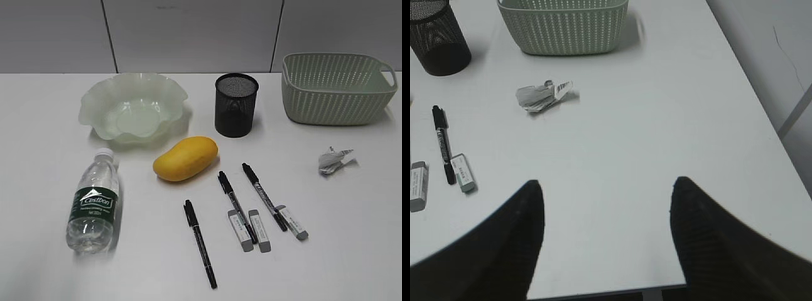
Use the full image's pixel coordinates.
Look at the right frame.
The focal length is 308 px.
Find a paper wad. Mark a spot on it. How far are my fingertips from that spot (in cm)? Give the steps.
Where the fingertips would meet: at (608, 204), depth ~ 12.1 cm
Paper wad: at (540, 95), depth ~ 42.2 cm
Ahead = object depth - fingertip depth = 42.2 - 12.1 = 30.1 cm
Right of the fingertips ~ -9.6 cm
Down from the fingertips ~ -8.6 cm
Total distance = sqrt(ahead**2 + right**2 + down**2) = sqrt(30.1**2 + (-9.6)**2 + (-8.6)**2) = 32.7 cm
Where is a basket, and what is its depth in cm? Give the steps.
Pixel: (563, 28)
Edges: (507, 27), (621, 27)
Apparent span = 621 - 507 = 114 px
Real span ~ 16.8 cm
Depth = focal length * real span / apparent span = 308 * 16.8 / 114 = 45.4 cm
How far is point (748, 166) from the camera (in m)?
0.38
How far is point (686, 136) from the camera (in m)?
0.41
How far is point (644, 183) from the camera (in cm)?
36.3
